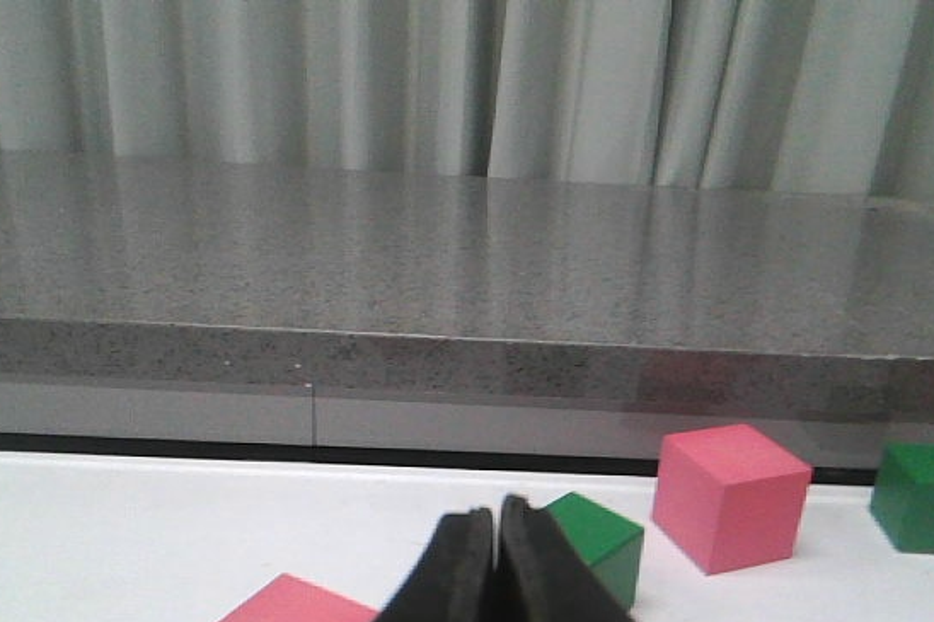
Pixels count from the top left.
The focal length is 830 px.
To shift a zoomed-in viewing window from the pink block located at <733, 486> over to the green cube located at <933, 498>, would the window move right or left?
right

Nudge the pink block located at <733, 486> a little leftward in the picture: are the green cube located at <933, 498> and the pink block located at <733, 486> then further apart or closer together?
further apart

